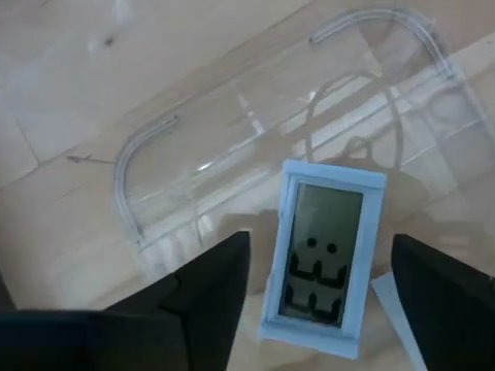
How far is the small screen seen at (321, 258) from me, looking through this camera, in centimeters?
around 12.4 centimeters
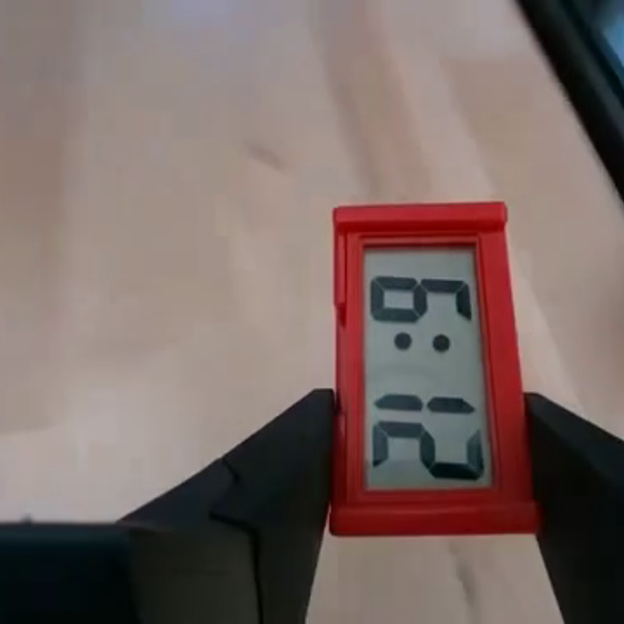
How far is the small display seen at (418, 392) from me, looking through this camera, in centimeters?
around 10.5 centimeters
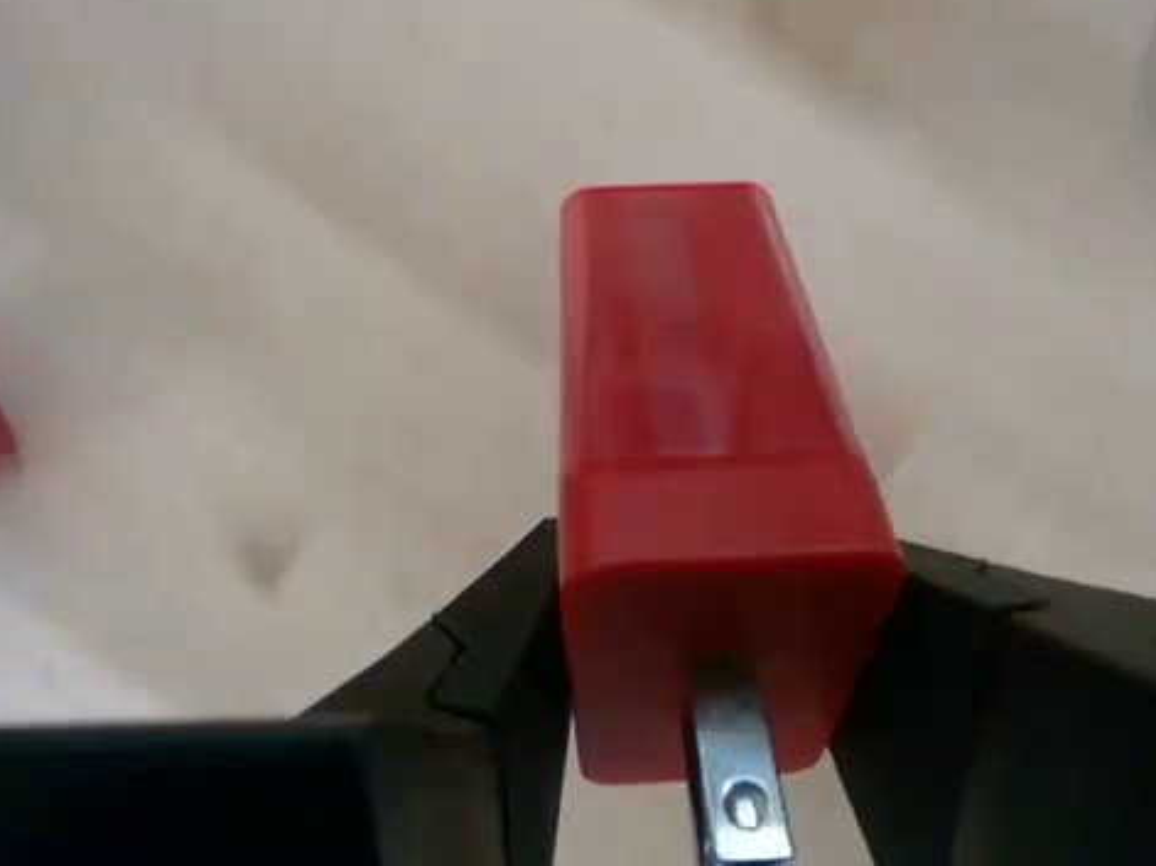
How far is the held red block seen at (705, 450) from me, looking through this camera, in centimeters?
around 7.4 centimeters
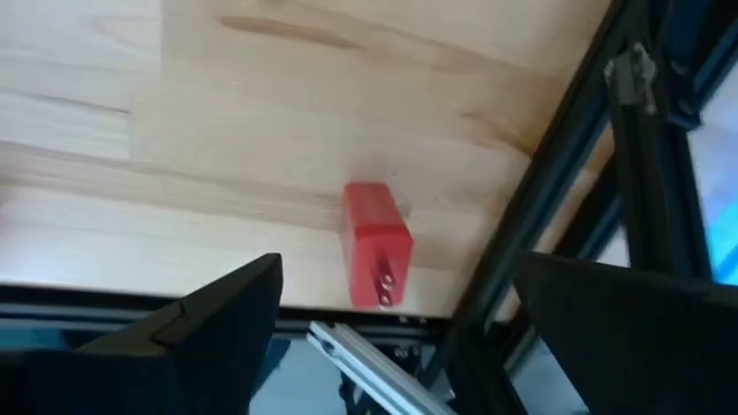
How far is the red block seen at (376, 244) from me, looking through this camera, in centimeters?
around 18.0 centimeters
